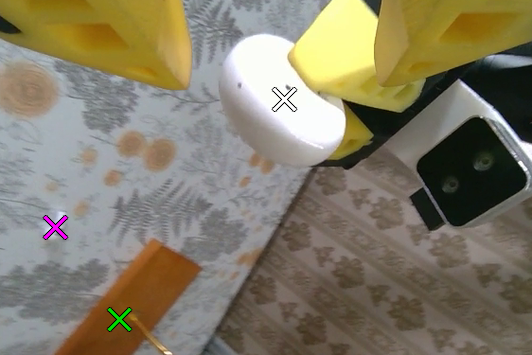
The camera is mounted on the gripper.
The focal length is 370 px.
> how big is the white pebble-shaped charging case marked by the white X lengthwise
4.6 cm.
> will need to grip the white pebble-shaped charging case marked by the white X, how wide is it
2.7 cm.
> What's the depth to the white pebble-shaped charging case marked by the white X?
11.4 cm.
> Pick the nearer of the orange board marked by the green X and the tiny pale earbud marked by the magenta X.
The tiny pale earbud.
